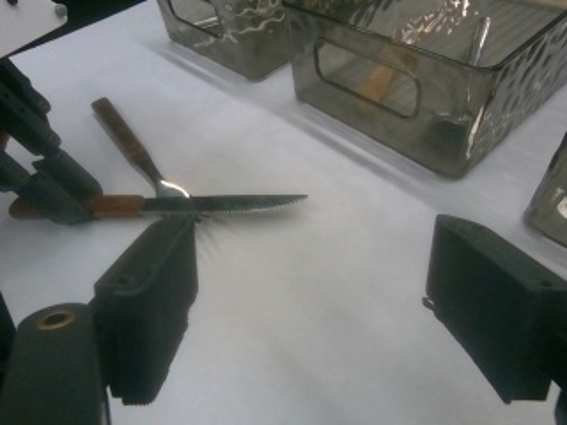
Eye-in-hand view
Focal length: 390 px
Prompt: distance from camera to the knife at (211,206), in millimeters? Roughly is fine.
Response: 242

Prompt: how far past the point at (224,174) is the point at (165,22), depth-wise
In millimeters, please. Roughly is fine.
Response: 127

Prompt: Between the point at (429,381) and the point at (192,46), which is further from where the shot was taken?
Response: point at (192,46)

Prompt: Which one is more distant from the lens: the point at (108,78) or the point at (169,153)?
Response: point at (108,78)

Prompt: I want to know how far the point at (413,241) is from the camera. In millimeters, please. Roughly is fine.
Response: 216

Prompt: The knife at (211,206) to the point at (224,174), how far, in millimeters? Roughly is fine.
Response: 36

